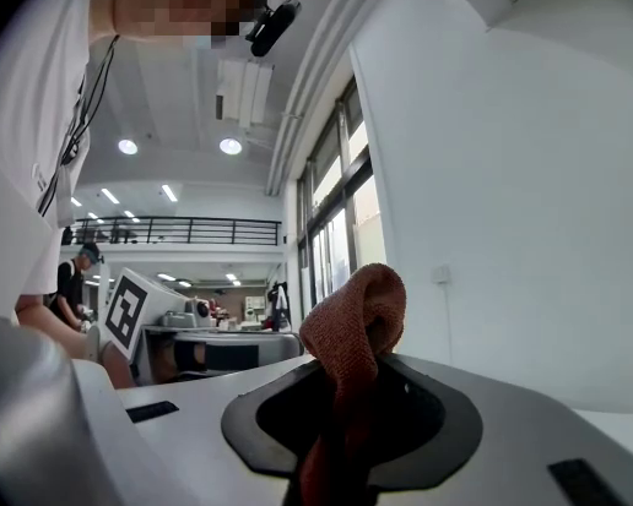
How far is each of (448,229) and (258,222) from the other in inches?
201.26

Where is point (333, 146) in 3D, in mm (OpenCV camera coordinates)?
(256, -2011, 3245)

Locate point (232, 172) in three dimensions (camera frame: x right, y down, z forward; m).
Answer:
(-2.533, -2.381, 5.222)

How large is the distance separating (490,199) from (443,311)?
544 millimetres

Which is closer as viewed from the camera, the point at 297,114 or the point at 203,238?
the point at 297,114

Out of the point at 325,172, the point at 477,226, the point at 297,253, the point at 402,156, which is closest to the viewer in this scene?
the point at 477,226

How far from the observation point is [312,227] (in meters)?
3.472

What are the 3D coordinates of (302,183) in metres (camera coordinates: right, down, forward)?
(-0.415, -1.904, 4.973)

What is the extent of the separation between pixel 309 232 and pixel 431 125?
2.924m

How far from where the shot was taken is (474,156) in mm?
586

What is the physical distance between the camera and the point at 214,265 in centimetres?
450.9

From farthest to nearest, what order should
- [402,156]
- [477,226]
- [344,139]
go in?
[344,139]
[402,156]
[477,226]

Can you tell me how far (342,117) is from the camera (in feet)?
9.382

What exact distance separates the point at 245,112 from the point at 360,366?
5.004 meters

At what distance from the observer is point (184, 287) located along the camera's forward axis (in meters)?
4.547

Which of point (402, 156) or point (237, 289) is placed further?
point (237, 289)

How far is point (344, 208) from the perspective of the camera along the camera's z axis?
2.380 m

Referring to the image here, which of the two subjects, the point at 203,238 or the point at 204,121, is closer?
the point at 204,121

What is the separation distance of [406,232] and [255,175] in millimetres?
5550

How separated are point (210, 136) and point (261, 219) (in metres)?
2.591

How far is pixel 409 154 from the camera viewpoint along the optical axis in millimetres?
980

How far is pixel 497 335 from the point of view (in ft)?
1.483

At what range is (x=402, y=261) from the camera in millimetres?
996
